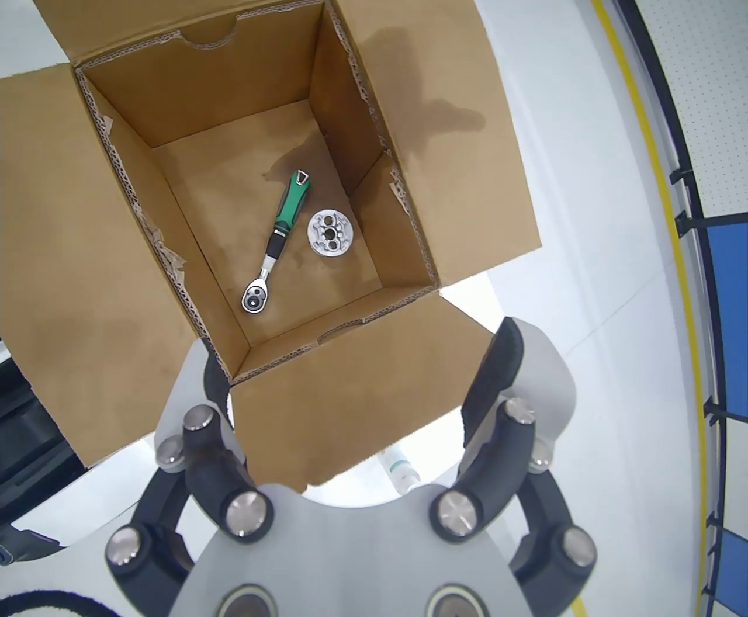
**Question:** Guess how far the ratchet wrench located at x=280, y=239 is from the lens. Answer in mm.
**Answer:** 380mm

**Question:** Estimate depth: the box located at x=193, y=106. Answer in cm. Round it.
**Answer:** 30cm

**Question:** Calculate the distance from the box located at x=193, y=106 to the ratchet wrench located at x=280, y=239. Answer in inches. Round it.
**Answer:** 7in

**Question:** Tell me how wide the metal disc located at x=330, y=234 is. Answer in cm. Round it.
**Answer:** 6cm

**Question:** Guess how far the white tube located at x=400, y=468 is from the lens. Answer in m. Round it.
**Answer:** 0.41m

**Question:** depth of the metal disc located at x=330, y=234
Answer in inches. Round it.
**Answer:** 14in

